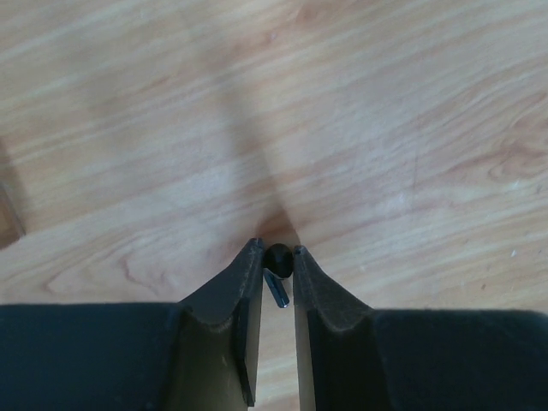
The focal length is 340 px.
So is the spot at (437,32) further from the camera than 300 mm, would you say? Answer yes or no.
No.
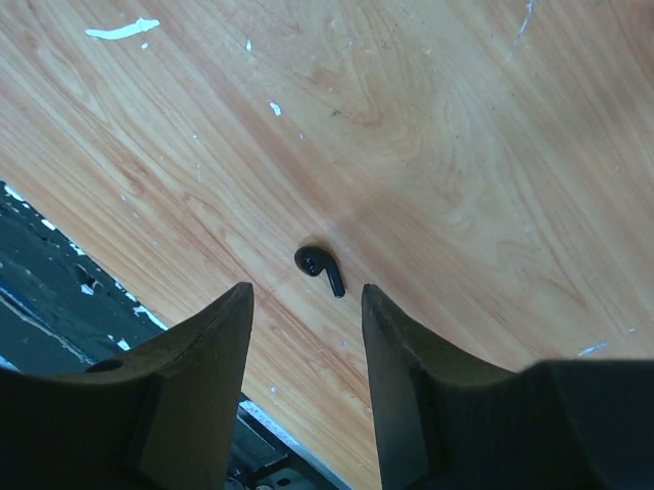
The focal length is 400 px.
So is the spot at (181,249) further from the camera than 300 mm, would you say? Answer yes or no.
No.
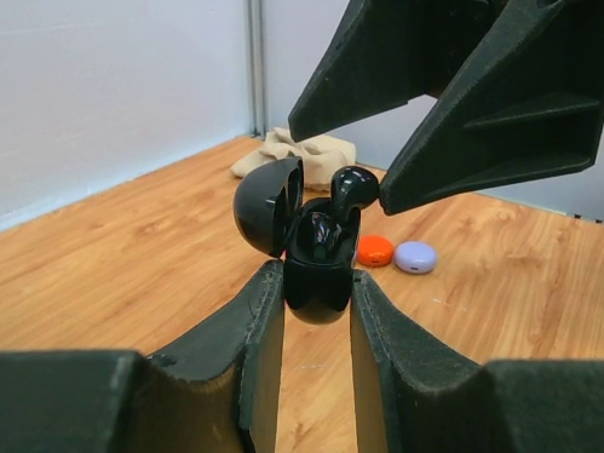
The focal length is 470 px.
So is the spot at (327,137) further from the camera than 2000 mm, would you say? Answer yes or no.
No.
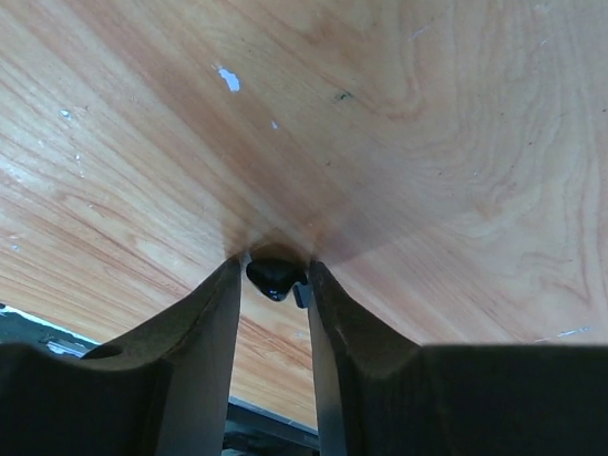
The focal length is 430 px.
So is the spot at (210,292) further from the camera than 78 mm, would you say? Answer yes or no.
Yes.
